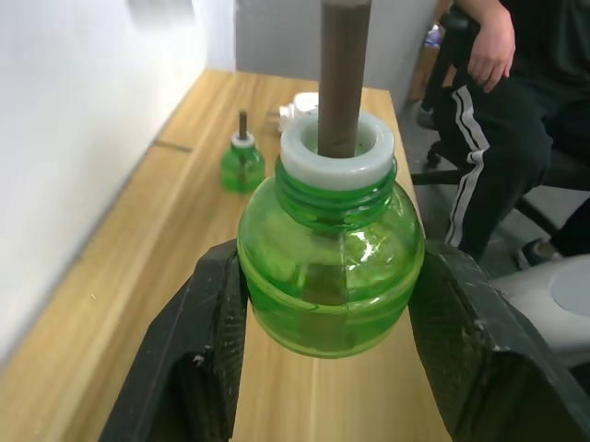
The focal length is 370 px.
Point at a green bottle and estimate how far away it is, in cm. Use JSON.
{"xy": [330, 237], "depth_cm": 7.0}
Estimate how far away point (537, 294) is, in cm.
30.1
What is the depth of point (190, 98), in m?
0.491
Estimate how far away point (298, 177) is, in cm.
6.5
